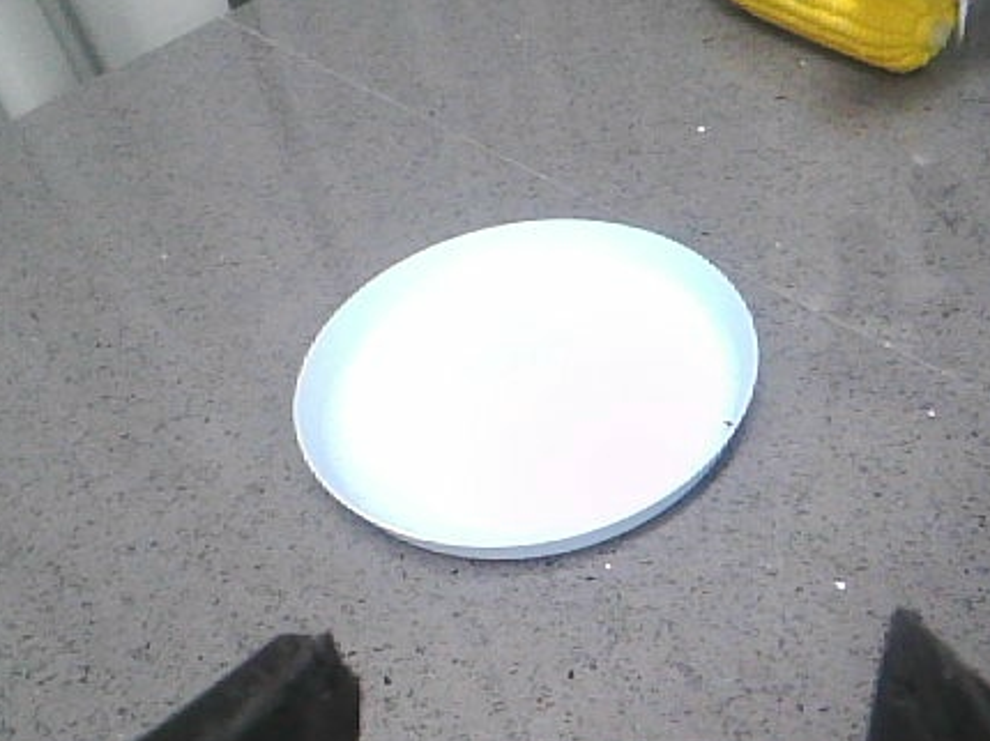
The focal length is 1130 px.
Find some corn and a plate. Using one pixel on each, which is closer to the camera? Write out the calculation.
Corn: at (894, 24), depth: about 56.9 cm
Plate: at (530, 385), depth: about 46.0 cm
Comparison: 46.0 < 56.9
Answer: plate
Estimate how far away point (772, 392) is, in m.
0.44
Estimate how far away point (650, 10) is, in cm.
66.5
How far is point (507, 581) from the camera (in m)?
0.40
